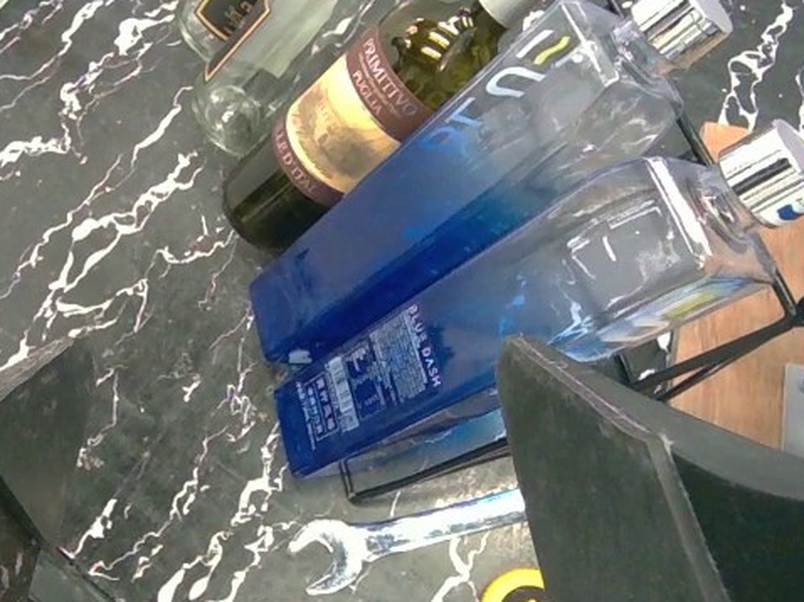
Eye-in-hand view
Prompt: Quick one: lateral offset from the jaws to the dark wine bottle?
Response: 0.068 meters to the right

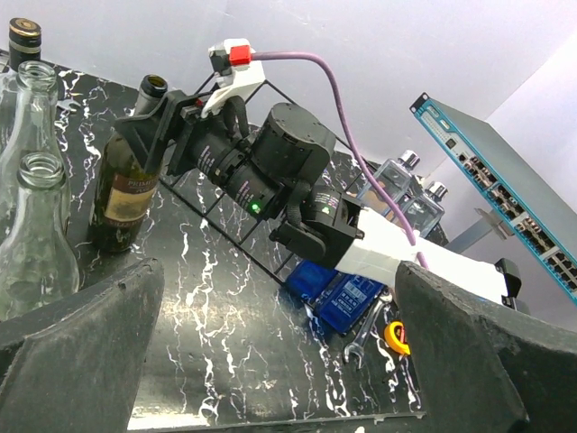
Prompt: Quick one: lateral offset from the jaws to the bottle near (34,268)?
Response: 0.220 meters to the left

